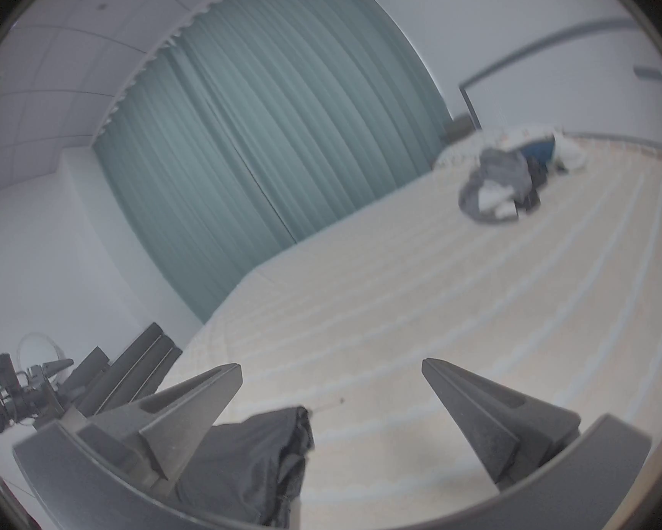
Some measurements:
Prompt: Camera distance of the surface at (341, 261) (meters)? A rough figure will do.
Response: Around 0.68 m.

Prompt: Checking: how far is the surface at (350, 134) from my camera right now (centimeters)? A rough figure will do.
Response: Around 137 cm.

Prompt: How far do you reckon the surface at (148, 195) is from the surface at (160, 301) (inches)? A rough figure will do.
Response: Around 45 in.

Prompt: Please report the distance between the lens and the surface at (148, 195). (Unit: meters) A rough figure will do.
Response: Around 1.52 m.

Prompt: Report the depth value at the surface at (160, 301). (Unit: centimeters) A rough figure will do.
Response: Around 174 cm.

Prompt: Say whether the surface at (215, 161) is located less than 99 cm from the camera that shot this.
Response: No.

